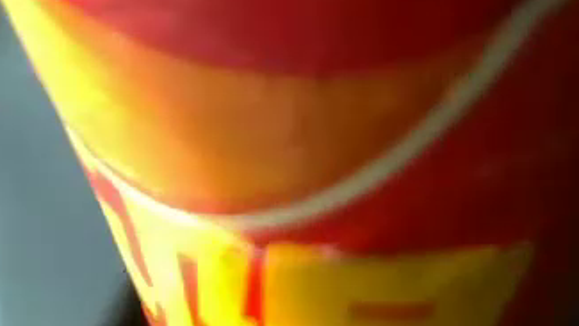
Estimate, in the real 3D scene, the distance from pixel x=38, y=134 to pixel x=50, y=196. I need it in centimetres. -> 3.9 cm.
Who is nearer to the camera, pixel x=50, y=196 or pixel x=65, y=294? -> Pixel x=65, y=294.
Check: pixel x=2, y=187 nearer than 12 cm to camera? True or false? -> False.
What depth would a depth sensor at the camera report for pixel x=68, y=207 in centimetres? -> 23.4 cm.
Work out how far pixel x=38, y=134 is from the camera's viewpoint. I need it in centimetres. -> 26.3 cm.
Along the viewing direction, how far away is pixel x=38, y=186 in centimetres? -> 24.2 cm.
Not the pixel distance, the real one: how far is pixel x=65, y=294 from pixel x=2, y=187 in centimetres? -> 6.5 cm.
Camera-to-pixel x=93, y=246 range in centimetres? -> 22.0 cm.
